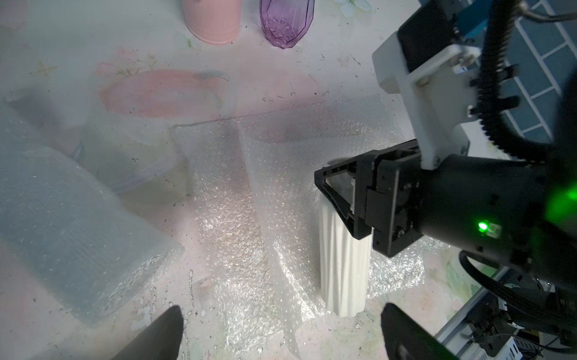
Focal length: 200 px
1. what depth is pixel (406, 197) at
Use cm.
12.7 centimetres
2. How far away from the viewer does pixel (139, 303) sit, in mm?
243 millimetres
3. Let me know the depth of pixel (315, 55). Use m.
0.389 metres
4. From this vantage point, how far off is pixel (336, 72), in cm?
39.4 centimetres
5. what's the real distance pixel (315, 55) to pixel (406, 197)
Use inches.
14.3 inches
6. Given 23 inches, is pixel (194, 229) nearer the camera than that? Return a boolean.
true
